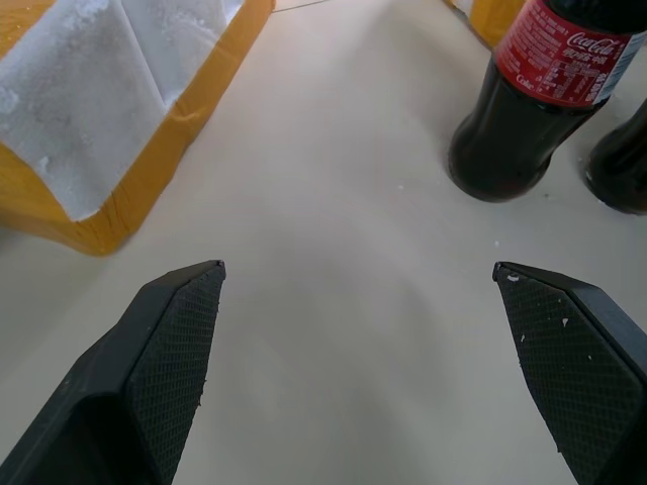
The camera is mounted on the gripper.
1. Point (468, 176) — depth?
220 mm from the camera.
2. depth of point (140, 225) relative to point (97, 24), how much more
64 mm.
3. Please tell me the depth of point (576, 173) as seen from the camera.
I'd say 241 mm.
